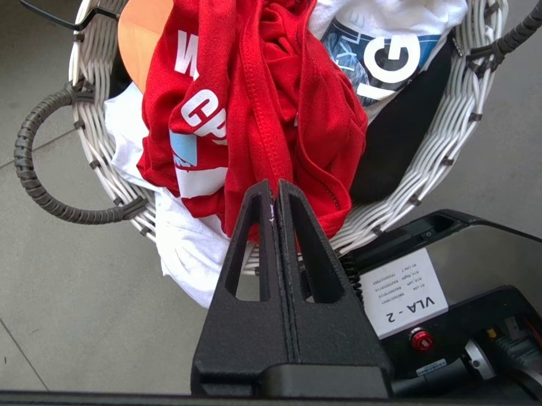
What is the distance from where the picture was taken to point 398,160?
35.9 centimetres

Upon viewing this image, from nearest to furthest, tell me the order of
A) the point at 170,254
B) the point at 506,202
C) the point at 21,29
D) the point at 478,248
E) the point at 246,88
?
the point at 246,88
the point at 170,254
the point at 478,248
the point at 21,29
the point at 506,202

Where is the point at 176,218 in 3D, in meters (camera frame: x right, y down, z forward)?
(-0.087, 0.014, 0.331)

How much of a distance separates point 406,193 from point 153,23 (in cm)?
26.8

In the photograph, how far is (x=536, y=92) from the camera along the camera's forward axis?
674 mm

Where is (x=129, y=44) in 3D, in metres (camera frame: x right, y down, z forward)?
(-0.121, -0.136, 0.303)

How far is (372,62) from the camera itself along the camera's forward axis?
1.059ft

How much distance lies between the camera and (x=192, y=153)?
0.749 ft

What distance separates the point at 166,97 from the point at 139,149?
0.131 metres

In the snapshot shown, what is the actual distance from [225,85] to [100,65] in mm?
199

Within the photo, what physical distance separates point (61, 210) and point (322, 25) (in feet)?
0.838

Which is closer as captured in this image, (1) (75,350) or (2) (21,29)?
(2) (21,29)

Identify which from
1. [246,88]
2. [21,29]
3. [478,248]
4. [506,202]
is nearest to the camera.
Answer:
[246,88]

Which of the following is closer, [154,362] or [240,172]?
[240,172]

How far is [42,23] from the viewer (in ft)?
1.941

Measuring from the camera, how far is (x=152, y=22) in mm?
299

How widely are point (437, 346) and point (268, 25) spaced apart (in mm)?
449

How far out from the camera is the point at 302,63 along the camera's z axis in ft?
0.736

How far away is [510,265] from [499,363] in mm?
201

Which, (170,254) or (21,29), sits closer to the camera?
(170,254)

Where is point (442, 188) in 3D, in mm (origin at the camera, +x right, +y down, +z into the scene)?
(312, -27, 703)

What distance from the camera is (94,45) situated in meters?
0.320

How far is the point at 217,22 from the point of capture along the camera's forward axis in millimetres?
206
